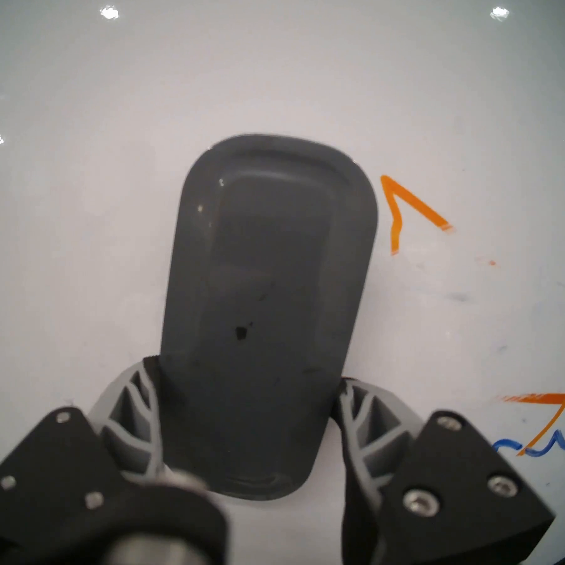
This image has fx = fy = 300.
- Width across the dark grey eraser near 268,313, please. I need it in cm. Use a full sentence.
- For the dark grey eraser near 268,313, the width is 6.2 centimetres.
